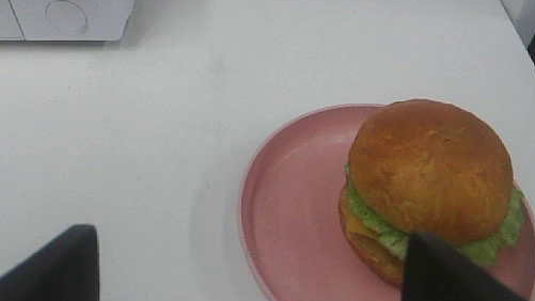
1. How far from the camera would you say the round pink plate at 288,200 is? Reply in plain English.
The camera is 408 millimetres from the round pink plate at 288,200.
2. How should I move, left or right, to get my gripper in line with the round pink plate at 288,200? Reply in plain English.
The round pink plate at 288,200? right.
